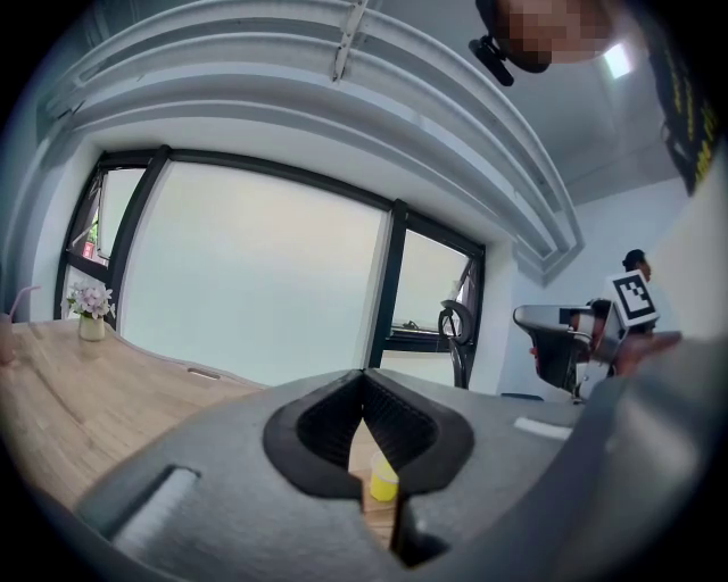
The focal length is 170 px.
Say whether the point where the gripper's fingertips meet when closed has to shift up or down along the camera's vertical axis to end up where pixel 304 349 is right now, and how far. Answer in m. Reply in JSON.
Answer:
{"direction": "down", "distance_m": 0.292}

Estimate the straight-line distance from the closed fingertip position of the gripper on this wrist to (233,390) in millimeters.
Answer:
548

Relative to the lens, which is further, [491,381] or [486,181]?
[491,381]

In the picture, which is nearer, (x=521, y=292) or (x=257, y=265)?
(x=257, y=265)

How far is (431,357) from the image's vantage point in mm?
1171

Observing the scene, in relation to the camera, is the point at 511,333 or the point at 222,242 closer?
the point at 222,242

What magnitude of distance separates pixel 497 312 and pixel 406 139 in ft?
4.41

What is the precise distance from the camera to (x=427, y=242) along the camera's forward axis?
4.122 feet

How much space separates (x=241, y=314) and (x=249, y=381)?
1.415ft

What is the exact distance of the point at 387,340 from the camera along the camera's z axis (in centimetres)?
96.6

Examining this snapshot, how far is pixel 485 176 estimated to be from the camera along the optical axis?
2.840 ft

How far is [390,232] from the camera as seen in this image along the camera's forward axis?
1013mm

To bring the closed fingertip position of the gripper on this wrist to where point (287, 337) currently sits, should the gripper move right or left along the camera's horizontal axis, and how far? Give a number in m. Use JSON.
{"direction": "left", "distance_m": 0.419}

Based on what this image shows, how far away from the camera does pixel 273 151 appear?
72.6cm

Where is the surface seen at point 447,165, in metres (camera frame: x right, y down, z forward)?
(0.530, -0.771, 0.885)

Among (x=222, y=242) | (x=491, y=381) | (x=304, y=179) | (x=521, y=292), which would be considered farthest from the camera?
(x=521, y=292)

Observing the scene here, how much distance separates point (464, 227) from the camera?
1.17 meters

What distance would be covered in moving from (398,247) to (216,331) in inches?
44.51

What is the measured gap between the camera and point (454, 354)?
442 millimetres

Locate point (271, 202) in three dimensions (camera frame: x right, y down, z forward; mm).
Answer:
(-530, -485, 859)

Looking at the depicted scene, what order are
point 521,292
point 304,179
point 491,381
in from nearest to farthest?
point 304,179, point 491,381, point 521,292

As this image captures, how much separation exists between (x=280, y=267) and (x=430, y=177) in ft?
3.16

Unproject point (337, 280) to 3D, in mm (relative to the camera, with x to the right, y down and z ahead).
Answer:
(-152, -40, 977)

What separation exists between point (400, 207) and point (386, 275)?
1.556ft

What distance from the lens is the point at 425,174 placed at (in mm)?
815

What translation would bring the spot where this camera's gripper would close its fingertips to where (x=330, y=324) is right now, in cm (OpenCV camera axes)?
(-19.6, 15.9, 83.9)

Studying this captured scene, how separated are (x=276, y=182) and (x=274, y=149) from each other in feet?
0.66
